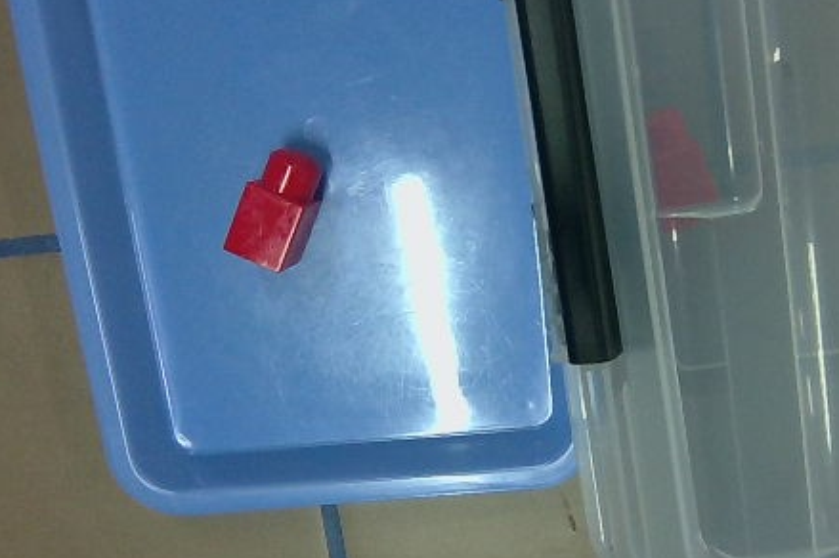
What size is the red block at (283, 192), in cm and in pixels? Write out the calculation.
True span ~ 5.9 cm
Endpoints: (258, 263), (299, 152)
Apparent span = sqrt((299 - 258)**2 + (263 - 152)**2) = 118 px
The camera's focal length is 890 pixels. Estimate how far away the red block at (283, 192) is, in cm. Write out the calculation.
Depth = focal length * true span / apparent span = 890 * 5.9 / 118 = 44.5 cm
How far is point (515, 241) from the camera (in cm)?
46.4
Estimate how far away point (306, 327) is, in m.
0.479
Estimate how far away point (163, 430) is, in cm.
48.6
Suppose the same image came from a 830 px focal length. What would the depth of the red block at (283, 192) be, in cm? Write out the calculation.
Depth = focal length * true span / apparent span = 830 * 5.9 / 118 = 41.5 cm
